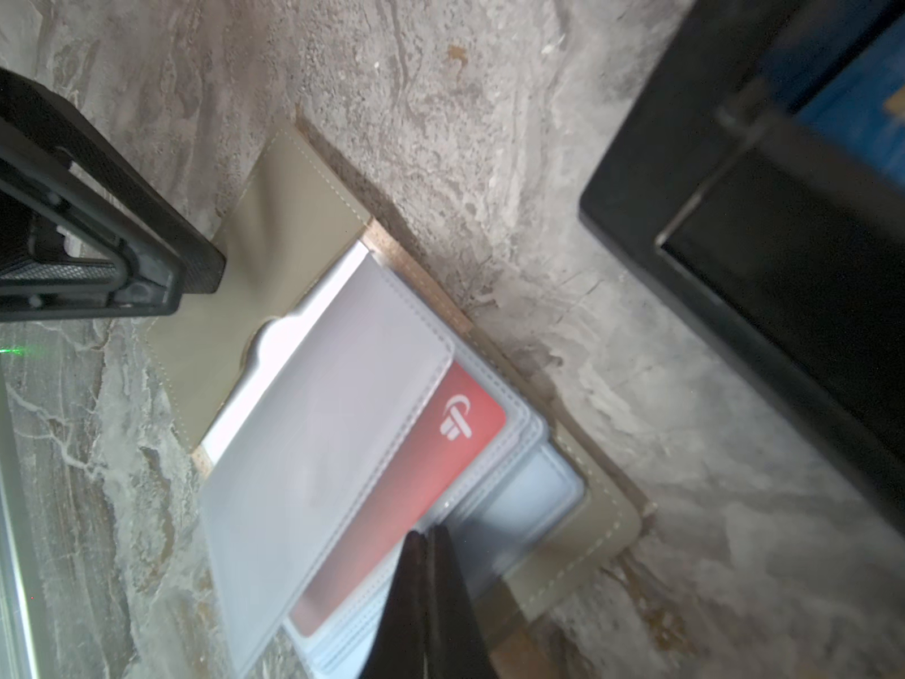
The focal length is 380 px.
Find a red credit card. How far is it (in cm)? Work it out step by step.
Location: (460, 420)
Edge pixels: (344, 599), (482, 388)
Span in pixels = √((482 - 344)² + (599 - 388)²) = 252 px
Real span ≈ 6.5 cm
Distance from the camera = focal length · real span / span in pixels = 380 · 6.5 / 252 = 9.8 cm
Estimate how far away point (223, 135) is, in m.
0.157
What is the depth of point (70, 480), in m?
0.181
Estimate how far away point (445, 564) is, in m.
0.078
